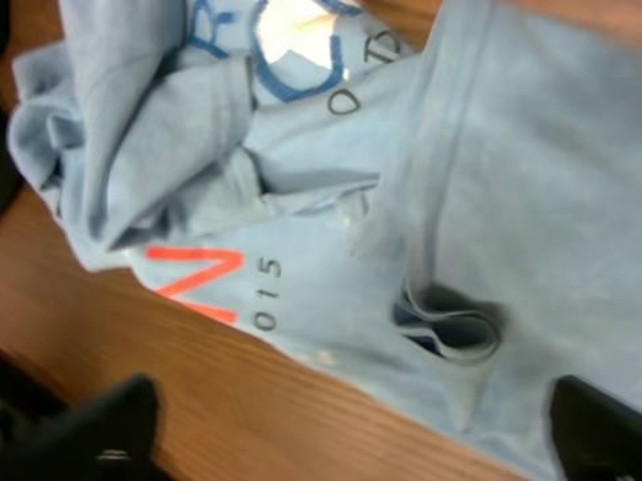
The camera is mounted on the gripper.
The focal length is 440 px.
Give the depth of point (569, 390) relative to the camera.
Roughly 3.3 inches.
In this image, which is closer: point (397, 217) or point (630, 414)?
Point (630, 414).
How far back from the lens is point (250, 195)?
Roughly 9.0 inches.
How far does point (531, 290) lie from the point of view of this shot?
Roughly 7.4 inches.
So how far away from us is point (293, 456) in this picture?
Roughly 11.1 inches.
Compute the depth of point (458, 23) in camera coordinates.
Roughly 6.0 inches.
